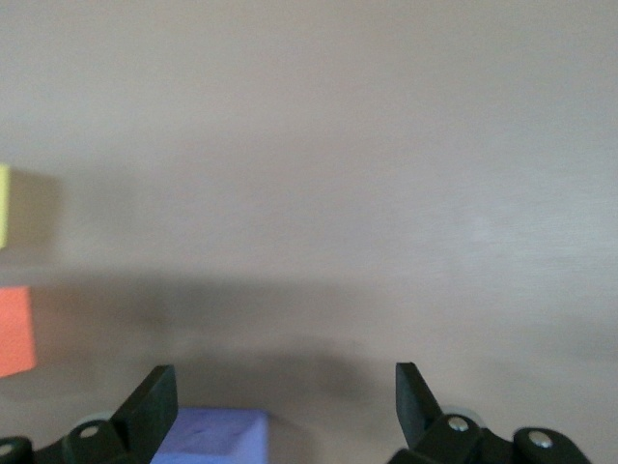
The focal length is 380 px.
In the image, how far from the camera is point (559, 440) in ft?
0.309

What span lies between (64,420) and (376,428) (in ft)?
0.706

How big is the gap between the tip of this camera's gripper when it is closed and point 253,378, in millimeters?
89

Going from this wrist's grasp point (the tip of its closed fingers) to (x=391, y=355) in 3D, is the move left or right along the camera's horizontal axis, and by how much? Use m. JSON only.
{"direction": "right", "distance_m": 0.060}

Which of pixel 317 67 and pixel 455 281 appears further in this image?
pixel 317 67

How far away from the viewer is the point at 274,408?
0.779ft

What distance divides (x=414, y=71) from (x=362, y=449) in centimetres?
24.1

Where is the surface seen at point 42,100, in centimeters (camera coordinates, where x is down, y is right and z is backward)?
(-10.3, -20.6, -28.5)

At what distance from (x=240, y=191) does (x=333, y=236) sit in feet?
0.229

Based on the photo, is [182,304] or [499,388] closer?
[499,388]

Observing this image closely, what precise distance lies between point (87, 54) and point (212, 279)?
0.655ft

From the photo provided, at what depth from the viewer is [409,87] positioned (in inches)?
9.49

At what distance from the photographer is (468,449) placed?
0.093 m

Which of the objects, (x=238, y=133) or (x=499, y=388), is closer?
(x=499, y=388)

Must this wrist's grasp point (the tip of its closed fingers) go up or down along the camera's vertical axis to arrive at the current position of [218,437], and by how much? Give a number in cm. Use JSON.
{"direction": "down", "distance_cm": 5.3}

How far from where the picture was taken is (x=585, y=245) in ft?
0.711

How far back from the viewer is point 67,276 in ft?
0.881

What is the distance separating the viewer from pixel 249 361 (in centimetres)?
24.3

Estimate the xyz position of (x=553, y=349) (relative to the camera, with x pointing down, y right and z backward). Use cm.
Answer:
(6.7, 14.1, -21.5)

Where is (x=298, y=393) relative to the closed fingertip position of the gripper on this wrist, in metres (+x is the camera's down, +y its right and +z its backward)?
(0.042, 0.003, -0.072)

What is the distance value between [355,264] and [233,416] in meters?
0.123

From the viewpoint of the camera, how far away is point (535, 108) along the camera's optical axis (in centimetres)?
22.8

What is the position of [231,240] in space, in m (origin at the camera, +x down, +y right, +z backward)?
(0.004, -0.054, -0.251)

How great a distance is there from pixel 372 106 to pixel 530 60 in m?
0.101

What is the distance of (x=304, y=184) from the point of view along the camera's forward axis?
0.808 feet
